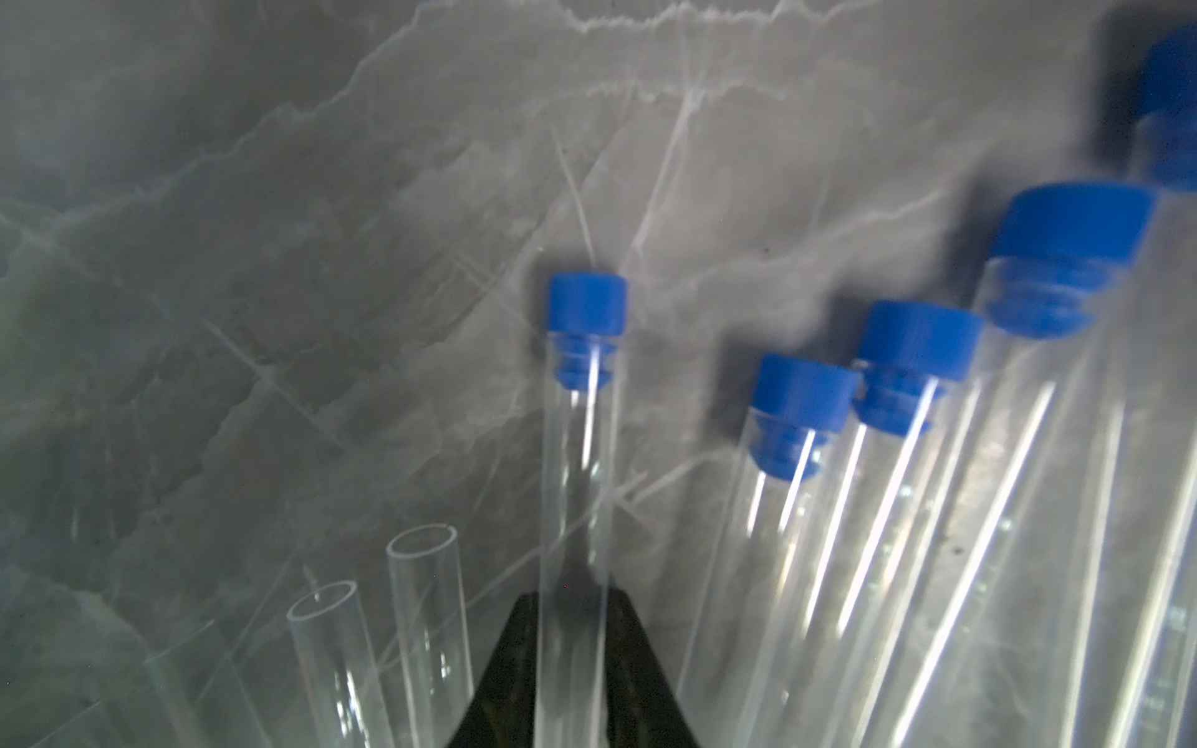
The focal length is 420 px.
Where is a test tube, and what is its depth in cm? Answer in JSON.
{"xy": [588, 297], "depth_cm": 7.9}
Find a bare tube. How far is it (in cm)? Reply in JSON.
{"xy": [193, 674], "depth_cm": 12.3}
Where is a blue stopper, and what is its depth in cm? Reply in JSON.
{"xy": [920, 338], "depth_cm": 6.6}
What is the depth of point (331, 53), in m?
0.093
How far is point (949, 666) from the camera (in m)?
0.080
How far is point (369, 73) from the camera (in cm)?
9.1
